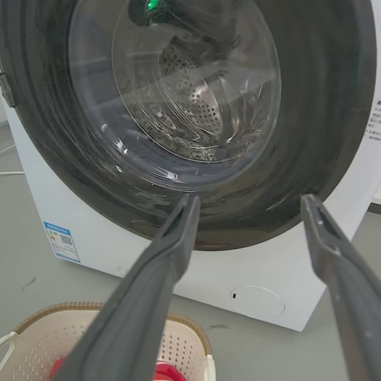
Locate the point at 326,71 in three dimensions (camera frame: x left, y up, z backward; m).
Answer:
(-0.138, 0.122, -0.244)

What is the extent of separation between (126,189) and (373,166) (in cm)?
37.4

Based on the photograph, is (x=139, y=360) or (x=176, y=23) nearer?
(x=139, y=360)

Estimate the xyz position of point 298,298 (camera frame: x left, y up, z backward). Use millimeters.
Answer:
(-205, -208, -472)

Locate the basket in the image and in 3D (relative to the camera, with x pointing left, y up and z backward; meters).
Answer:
(51,328), at (0.225, -0.225, -0.475)

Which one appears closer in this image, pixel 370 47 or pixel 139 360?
pixel 139 360

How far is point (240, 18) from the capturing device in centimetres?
29.9

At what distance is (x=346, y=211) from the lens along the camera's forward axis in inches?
13.40

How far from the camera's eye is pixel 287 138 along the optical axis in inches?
12.11

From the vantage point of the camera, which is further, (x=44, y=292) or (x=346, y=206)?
(x=44, y=292)

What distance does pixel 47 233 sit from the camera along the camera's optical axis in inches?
26.34

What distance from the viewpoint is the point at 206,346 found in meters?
0.408

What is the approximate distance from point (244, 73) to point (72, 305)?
451 millimetres

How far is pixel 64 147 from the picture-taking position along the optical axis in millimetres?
456

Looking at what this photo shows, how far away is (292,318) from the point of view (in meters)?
0.512

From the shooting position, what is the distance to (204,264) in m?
0.520

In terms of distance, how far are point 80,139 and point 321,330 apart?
0.627 metres

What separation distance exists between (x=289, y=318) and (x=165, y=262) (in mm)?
531
